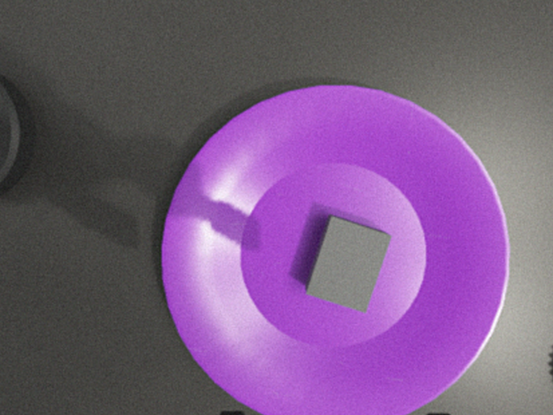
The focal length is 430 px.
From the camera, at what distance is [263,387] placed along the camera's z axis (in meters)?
0.274

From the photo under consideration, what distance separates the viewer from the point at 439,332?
27.1 cm

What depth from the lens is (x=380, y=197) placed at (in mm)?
276

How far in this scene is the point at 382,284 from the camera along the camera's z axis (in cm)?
28.0

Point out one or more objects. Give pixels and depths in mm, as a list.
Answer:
- block (347,263): 259 mm
- plate (273,236): 281 mm

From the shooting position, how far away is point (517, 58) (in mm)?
270

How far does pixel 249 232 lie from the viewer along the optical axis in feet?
0.923

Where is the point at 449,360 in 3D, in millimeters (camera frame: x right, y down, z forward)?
(108, 95, 266)

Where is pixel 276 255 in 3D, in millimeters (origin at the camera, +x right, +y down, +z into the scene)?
(0, 31, 282)

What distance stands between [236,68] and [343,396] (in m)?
0.220

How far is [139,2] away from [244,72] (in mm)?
80

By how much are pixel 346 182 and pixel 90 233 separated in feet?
0.560

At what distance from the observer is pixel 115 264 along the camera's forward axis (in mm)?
291

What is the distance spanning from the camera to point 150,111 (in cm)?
28.3
